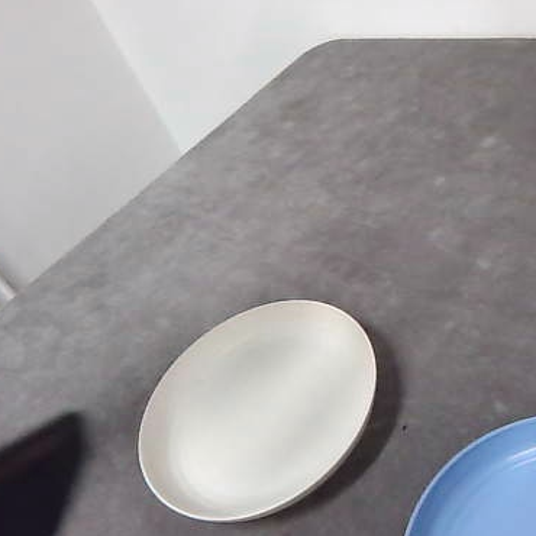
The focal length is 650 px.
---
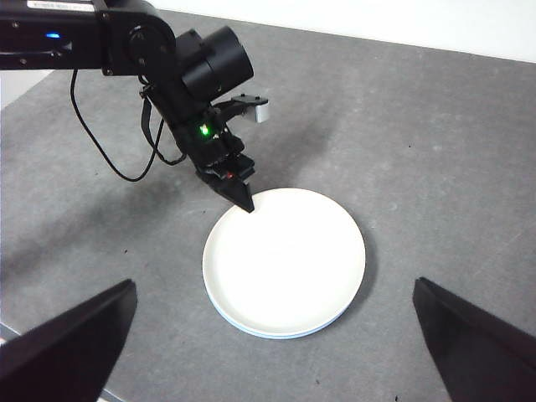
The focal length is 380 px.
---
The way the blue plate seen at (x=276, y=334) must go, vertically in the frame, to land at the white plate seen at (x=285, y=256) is up.
